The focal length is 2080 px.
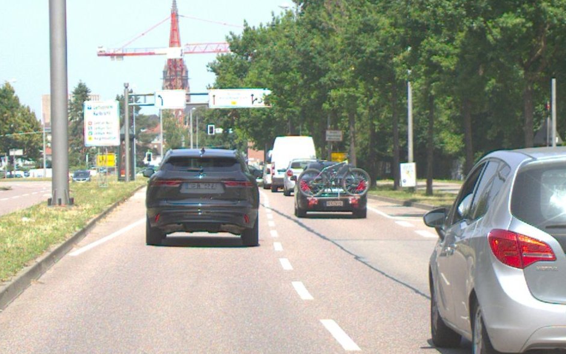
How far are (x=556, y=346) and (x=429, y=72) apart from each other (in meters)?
60.2

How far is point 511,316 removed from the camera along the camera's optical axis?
42.5 ft

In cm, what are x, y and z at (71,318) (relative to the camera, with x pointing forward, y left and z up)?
(1887, 193, -128)

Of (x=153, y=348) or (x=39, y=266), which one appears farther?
(x=39, y=266)

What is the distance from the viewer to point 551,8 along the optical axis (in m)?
49.4

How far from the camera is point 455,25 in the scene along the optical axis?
6132 cm

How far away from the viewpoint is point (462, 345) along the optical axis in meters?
16.0

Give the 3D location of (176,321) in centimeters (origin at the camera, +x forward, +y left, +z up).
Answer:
(1880, 97, -130)

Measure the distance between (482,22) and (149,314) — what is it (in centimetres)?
3266

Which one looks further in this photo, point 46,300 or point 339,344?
point 46,300

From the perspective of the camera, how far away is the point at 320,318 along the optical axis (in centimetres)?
1931

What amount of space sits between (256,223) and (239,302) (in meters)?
13.1

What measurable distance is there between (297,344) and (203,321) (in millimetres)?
2256

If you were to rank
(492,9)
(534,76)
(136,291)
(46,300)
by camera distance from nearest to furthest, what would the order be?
(46,300)
(136,291)
(492,9)
(534,76)

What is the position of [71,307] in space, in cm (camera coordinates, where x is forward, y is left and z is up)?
(2021, 206, -126)

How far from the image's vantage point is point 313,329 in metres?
18.0

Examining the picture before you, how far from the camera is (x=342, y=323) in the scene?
18.8 m

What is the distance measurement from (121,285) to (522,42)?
27.9 meters

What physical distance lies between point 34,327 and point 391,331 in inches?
121

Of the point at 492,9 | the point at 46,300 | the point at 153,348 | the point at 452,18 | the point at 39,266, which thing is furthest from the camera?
the point at 452,18

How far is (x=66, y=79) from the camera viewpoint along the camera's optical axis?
49192 mm

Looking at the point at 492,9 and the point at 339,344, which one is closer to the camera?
the point at 339,344

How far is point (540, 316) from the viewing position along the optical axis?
12.8 metres
